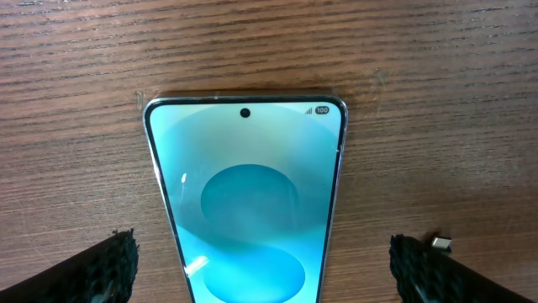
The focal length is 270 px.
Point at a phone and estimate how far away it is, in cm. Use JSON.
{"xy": [247, 148], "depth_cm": 10.0}
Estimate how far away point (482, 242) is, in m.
0.147
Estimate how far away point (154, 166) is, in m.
0.104
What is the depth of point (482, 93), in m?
0.104
